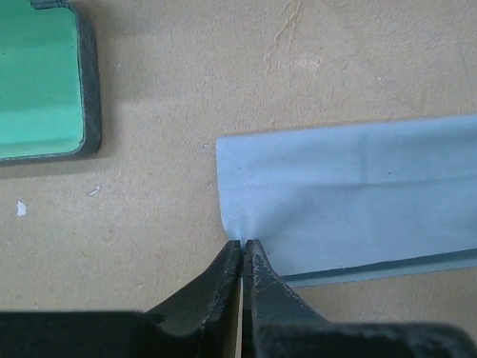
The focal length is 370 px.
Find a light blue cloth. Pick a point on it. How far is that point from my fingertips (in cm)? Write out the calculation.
Where the fingertips would meet: at (243, 248), depth ~ 14.8 cm
Light blue cloth: at (359, 201), depth ~ 16.4 cm
Forward = object depth - fingertip depth = 16.4 - 14.8 = 1.6 cm
Right of the fingertips ~ 5.1 cm
Down from the fingertips ~ -1.8 cm
Straight-line distance = sqrt(forward**2 + right**2 + down**2) = sqrt(1.6**2 + 5.1**2 + (-1.8)**2) = 5.6 cm
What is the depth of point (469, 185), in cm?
16.2
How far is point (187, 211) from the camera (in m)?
0.171
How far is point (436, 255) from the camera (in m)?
0.164
